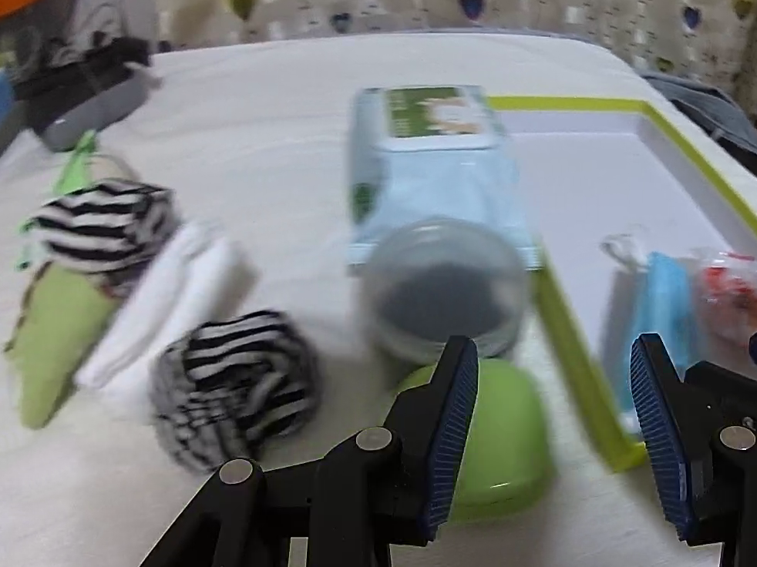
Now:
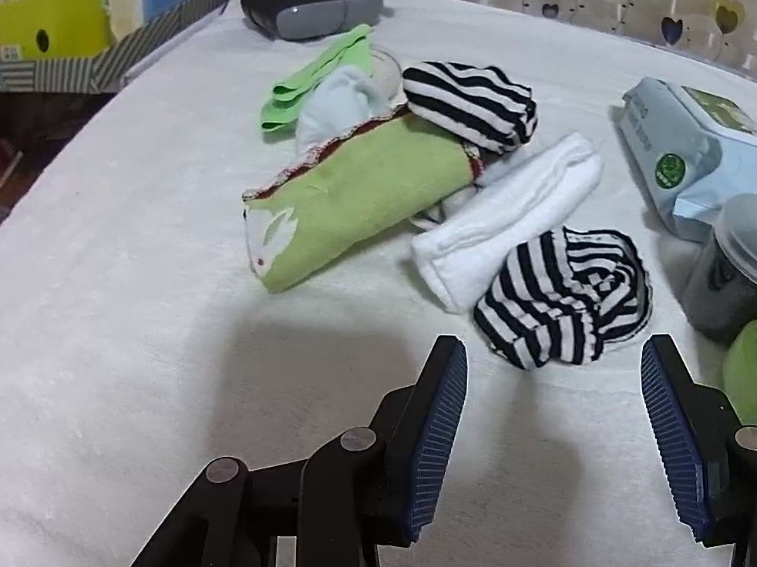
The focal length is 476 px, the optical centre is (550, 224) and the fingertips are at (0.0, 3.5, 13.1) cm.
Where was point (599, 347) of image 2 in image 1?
[253, 449]
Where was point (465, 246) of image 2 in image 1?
[118, 370]
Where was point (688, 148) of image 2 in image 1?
[369, 174]
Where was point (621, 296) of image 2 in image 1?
[270, 387]
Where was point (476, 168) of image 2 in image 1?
[107, 292]
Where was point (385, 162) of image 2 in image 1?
[50, 305]
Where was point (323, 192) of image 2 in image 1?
[30, 340]
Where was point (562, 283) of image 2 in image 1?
[190, 393]
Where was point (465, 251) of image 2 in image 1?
[121, 374]
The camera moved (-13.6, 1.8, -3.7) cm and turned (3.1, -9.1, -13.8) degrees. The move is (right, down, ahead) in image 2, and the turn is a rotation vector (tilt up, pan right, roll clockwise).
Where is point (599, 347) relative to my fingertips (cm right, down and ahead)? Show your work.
In image 1: (253, 449)
Lens distortion: too large to triangulate
Depth by eye ≈ 19.9 cm
Right of the camera = (x − centre x) × depth ÷ focal length = (599 − 550) × 19.9 ÷ 476 = 2.0 cm
Down from the camera = (y − centre y) × depth ÷ focal length = (347 − 224) × 19.9 ÷ 476 = 5.1 cm
From the fingertips = (right, down, depth) − fingertips = (2.0, 5.1, 19.9) − (0.0, 3.5, 13.1) = (2.0, 1.6, 6.8) cm
Would closing now pinch that exact spot? no
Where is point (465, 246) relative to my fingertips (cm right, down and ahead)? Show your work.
In image 1: (118, 370)
Lens distortion: too large to triangulate
Depth by eye ≈ 19.3 cm
Right of the camera = (x − centre x) × depth ÷ focal length = (465 − 550) × 19.3 ÷ 476 = -3.4 cm
Down from the camera = (y − centre y) × depth ÷ focal length = (246 − 224) × 19.3 ÷ 476 = 0.9 cm
From the fingertips = (right, down, depth) − fingertips = (-3.4, 0.9, 19.3) − (0.0, 3.5, 13.1) = (-3.4, -2.6, 6.2) cm
Would closing now pinch that exact spot? no
